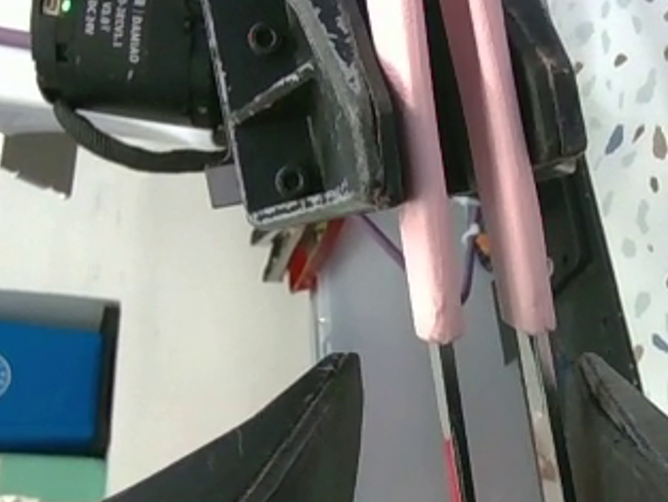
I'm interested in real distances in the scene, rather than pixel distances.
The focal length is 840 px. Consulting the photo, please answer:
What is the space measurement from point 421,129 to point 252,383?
7.468ft

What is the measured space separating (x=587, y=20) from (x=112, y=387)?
6.529 feet

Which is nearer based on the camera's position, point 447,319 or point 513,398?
point 447,319

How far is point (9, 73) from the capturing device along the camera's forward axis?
0.384m

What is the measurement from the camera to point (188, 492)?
0.086 meters

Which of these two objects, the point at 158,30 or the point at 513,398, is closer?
the point at 158,30

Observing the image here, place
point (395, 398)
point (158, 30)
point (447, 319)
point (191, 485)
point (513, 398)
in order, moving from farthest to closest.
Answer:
point (395, 398), point (513, 398), point (158, 30), point (447, 319), point (191, 485)

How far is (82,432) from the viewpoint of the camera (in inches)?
89.00

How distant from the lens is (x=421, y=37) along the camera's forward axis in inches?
4.44

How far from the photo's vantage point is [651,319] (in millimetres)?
431

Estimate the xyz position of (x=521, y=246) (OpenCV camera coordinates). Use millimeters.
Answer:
(25, -1, 109)

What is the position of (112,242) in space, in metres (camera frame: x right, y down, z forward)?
(-0.611, -0.023, 2.481)

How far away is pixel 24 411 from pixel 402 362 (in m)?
1.740

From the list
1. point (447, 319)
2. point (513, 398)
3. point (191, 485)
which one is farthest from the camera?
point (513, 398)

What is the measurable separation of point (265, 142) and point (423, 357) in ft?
1.866

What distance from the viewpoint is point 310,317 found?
107.7cm

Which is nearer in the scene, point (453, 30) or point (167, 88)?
point (453, 30)

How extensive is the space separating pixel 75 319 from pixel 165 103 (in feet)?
7.409

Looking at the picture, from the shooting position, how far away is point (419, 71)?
11.2 cm

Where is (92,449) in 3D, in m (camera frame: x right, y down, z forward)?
(-0.611, 0.512, 2.271)

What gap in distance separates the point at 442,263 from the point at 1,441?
2324mm

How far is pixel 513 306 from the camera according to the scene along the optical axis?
0.110 meters

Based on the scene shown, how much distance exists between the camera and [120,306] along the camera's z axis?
7.886ft
